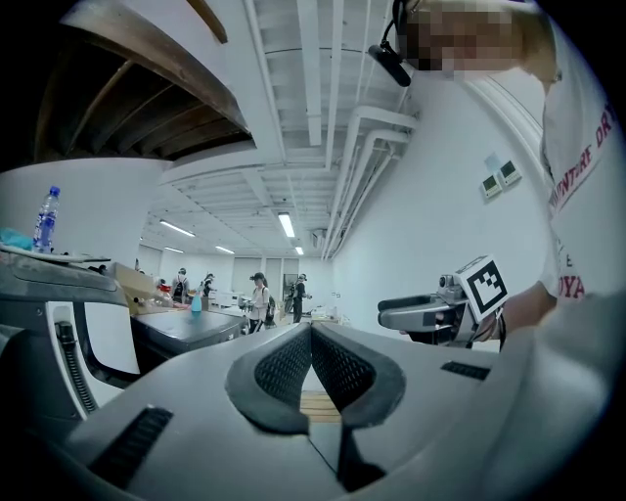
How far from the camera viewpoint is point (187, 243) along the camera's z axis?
13.315 ft

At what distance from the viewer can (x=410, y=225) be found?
43.60 inches

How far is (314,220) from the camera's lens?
3.48 metres

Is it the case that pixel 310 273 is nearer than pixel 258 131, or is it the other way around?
pixel 258 131

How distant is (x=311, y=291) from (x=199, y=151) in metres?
4.31

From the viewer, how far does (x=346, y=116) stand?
107.0 centimetres

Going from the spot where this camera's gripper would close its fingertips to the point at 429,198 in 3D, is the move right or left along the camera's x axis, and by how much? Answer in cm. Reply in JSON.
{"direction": "right", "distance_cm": 82.2}

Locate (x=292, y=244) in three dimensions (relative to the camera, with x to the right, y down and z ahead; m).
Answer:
(-0.559, -0.195, 4.506)

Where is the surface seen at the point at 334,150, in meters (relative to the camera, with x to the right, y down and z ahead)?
(0.260, -1.137, 1.475)

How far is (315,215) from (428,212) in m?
2.53

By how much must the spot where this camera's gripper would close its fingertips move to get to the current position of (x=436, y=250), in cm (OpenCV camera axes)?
(82.0, -5.6, 69.2)

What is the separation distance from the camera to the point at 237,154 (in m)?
1.28

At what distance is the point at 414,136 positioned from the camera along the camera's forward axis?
878 millimetres

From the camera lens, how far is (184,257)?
167.54 inches

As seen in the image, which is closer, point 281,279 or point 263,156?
point 263,156

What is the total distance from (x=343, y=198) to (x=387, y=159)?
89.9 centimetres

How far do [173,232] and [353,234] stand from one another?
499.7 centimetres

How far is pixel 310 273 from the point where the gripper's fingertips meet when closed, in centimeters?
467.1

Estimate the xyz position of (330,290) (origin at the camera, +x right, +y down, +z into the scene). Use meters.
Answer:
(0.604, 1.265, 4.580)

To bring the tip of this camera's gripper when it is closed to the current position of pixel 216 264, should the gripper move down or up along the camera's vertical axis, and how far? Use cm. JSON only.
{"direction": "down", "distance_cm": 44.0}

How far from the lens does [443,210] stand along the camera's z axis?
72.0 centimetres

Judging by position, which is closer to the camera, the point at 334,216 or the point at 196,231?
the point at 334,216

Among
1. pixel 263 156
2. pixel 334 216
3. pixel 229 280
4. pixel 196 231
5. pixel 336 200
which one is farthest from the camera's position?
pixel 229 280

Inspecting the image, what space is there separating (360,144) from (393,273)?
132.2cm

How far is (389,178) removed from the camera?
140.9 cm

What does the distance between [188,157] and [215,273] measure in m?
4.14

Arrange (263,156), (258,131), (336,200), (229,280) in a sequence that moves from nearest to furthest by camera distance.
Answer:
(258,131)
(263,156)
(336,200)
(229,280)
